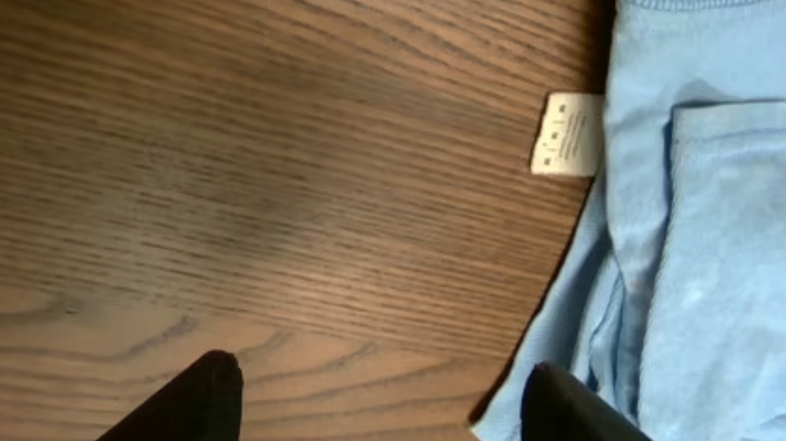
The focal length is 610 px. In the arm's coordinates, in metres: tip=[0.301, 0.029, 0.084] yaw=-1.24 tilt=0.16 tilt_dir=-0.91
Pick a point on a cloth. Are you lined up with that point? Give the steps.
Cloth: at (762, 314)
Where the gripper would land: (336, 159)
Gap right in the image ~ 0.141 m
Gap up in the image ~ -0.056 m
Image right, in the arm's axes = (cos(yaw), sin(yaw)) = (cos(-1.24), sin(-1.24)) = (0.325, -0.946)
Image up, in the arm's axes = (-sin(yaw), cos(yaw)) = (0.946, 0.325)
Move = gap right * image right + gap up * image up = 0.141 * (0.325, -0.946) + (-0.056) * (0.946, 0.325) = (-0.007, -0.152) m
Goal = tip + move = (0.301, 0.029) + (-0.007, -0.152) = (0.294, -0.123) m
Distance to move = sqrt((-0.007)**2 + (-0.152)**2) = 0.152 m
Lined up (within 0.02 m)? 0.152 >= 0.02, so no
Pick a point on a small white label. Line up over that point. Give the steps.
Small white label: at (565, 156)
Where the gripper would land: (336, 159)
Gap right in the image ~ 0.072 m
Gap up in the image ~ -0.003 m
Image right, in the arm's axes = (cos(yaw), sin(yaw)) = (cos(-1.24), sin(-1.24)) = (0.325, -0.946)
Image up, in the arm's axes = (-sin(yaw), cos(yaw)) = (0.946, 0.325)
Move = gap right * image right + gap up * image up = 0.072 * (0.325, -0.946) + (-0.003) * (0.946, 0.325) = (0.021, -0.069) m
Goal = tip + move = (0.301, 0.029) + (0.021, -0.069) = (0.322, -0.040) m
Distance to move = sqrt(0.021**2 + (-0.069)**2) = 0.072 m
Lined up to begin with (within 0.02 m)? 0.072 >= 0.02, so no
